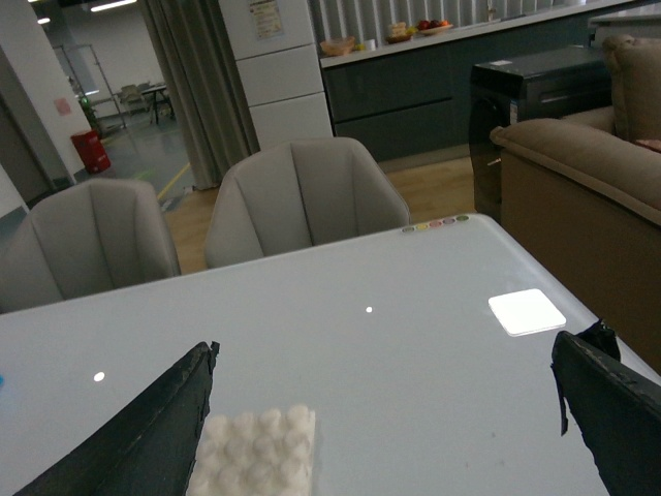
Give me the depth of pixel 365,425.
46.7 cm
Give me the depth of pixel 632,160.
105.7 cm
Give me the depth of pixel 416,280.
69.5 cm
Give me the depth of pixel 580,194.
119.7 cm
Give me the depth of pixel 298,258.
84.7 cm
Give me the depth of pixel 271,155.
102.3 cm
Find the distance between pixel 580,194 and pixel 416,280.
80.4 cm
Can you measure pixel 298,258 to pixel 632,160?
90.9 cm
